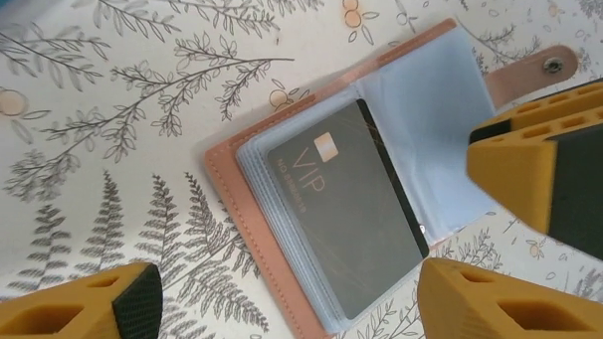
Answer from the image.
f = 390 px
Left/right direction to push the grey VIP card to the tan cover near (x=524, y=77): right.
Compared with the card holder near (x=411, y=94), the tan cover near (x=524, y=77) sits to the right in the photo.
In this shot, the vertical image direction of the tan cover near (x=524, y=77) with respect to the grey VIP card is up.
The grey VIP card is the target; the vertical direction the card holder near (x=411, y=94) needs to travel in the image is down.
